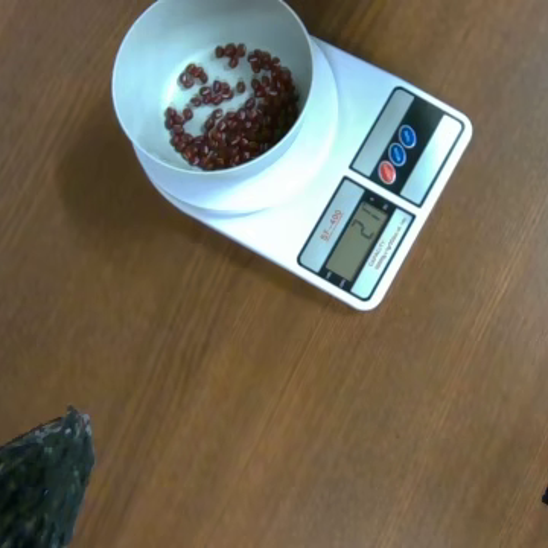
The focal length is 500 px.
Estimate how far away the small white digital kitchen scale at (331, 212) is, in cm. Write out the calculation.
Real span ≈ 15.2 cm
Edges: (247, 248), (354, 58)
Apparent span = √((354 - 247)² + (248 - 58)²) = 218 px
Distance = focal length × real span / apparent span = 500 × 15.2 / 218 = 34.9 cm
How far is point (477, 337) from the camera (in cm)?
33.6
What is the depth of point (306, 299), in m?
0.349
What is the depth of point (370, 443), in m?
0.332
